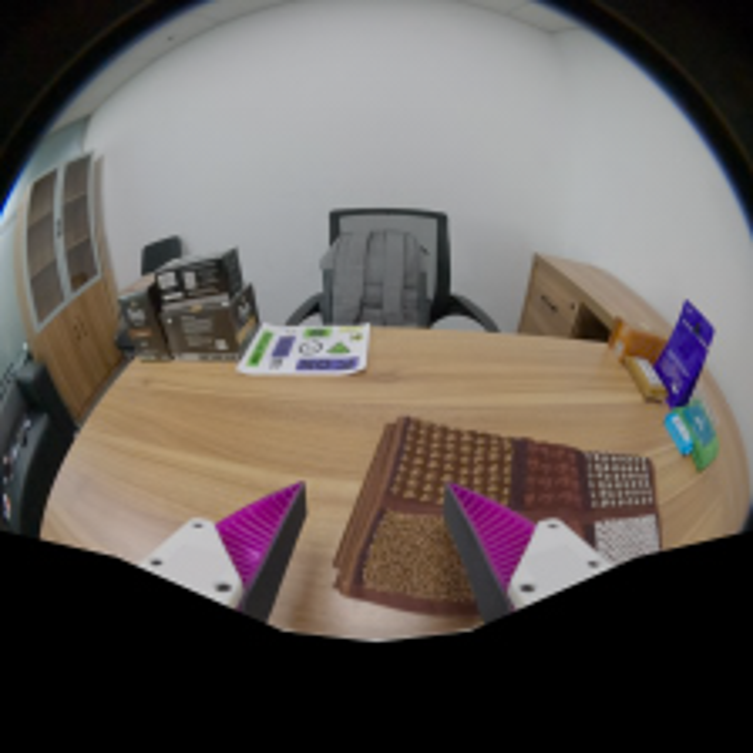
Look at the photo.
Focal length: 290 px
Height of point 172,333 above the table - 57 millimeters
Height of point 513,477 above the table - 17 millimeters
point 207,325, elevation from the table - 67 millimeters
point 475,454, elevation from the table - 17 millimeters
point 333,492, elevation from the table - 0 millimeters
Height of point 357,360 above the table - 0 millimeters
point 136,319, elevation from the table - 94 millimeters
